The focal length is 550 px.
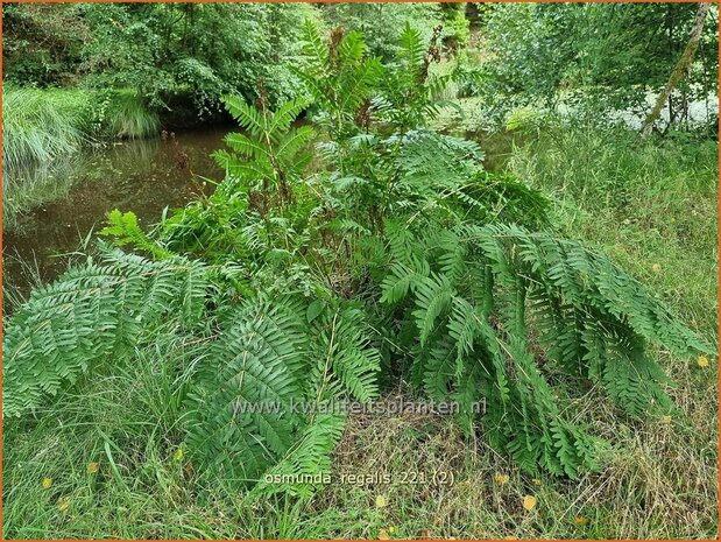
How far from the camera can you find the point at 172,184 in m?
5.81

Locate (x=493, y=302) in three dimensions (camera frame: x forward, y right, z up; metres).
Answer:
(1.63, 0.40, -0.09)

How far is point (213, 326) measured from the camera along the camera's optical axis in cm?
220

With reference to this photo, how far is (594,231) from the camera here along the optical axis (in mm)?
3000

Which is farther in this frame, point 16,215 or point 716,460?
point 16,215

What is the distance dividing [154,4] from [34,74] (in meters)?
2.73

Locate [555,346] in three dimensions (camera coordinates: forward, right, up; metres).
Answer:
(1.62, 0.58, -0.23)

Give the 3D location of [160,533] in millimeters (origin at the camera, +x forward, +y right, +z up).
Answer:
(1409, -517, -676)

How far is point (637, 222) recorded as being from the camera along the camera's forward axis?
10.2 ft

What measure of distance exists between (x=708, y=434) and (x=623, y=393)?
1.12 feet

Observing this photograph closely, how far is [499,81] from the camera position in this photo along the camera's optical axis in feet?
16.4

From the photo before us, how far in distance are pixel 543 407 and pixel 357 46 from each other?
121cm

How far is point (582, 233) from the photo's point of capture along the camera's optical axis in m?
2.96

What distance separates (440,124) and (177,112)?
440cm

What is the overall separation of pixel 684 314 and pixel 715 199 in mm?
1434

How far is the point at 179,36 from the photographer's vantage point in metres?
8.74

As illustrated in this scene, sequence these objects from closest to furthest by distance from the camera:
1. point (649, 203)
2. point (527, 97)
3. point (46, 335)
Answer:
point (46, 335), point (649, 203), point (527, 97)

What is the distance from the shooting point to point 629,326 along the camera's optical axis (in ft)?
5.12

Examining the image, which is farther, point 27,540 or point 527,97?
point 527,97

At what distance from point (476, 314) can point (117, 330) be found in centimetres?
97

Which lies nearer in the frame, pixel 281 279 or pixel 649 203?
pixel 281 279

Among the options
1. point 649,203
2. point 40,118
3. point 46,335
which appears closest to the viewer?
point 46,335

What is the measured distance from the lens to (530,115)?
4.83 m
